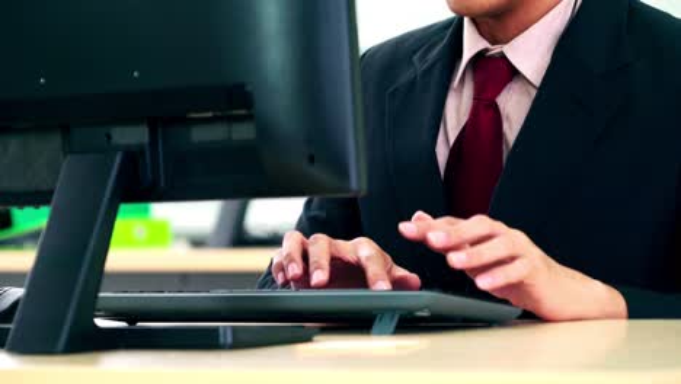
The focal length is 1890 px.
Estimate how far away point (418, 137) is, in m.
1.823
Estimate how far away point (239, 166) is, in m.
1.335
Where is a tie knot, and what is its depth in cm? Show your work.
Pixel: (491, 77)
Edge pixels: (478, 99), (504, 57)
Size in pixels = sqrt((504 - 478)^2 + (99 - 57)^2) = 49 px
Actual size: about 4.7 cm
Depth = focal length * actual size / size in pixels = 1890 * 4.7 / 49 = 181.3 cm
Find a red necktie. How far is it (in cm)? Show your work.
Pixel: (479, 143)
Edge pixels: (463, 217), (496, 57)
Size in pixels = sqrt((496 - 463)^2 + (217 - 57)^2) = 163 px
Actual size: about 15.3 cm
Depth = focal length * actual size / size in pixels = 1890 * 15.3 / 163 = 177.4 cm
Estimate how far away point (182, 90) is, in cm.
132.5
